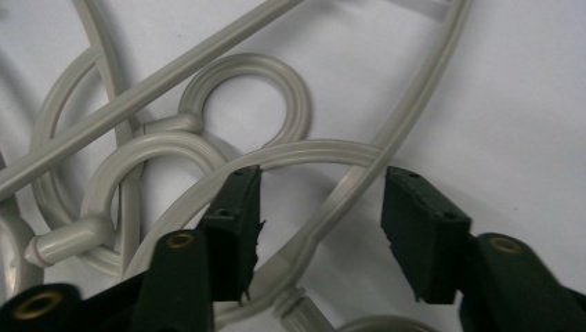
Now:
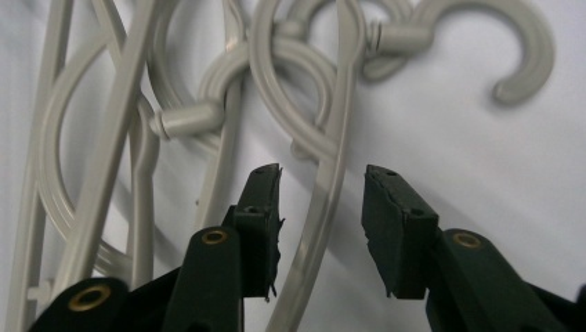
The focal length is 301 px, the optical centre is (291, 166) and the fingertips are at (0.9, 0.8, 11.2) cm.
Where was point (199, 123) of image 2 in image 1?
[83, 242]
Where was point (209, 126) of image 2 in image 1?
[95, 242]
